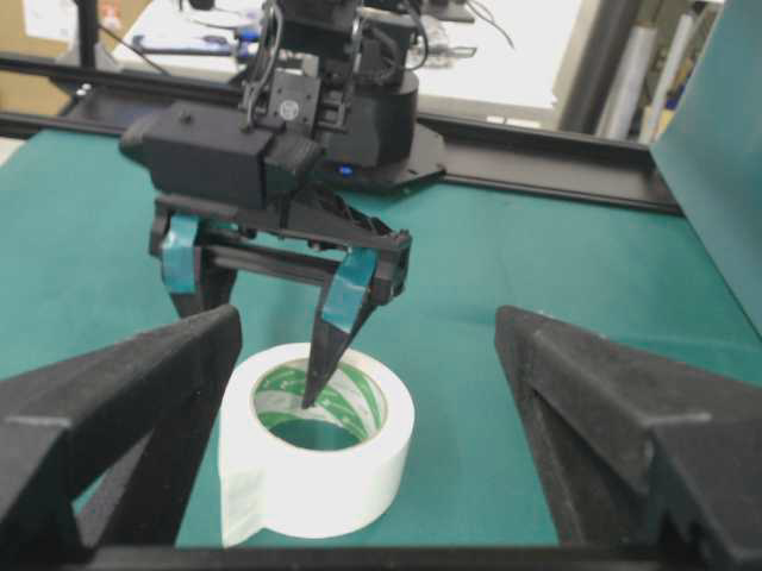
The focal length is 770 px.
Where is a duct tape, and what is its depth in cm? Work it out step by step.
Position in the image: (292, 490)
Edges: (220, 447), (410, 437)
Size in the image = sqrt((410 - 220)^2 + (447 - 437)^2) = 190 px
Physical size ≈ 9.9 cm
Depth = focal length * physical size / size in the image = 770 * 9.9 / 190 = 40.1 cm
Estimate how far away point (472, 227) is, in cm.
73.6
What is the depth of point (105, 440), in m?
0.095
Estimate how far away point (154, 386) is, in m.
0.111
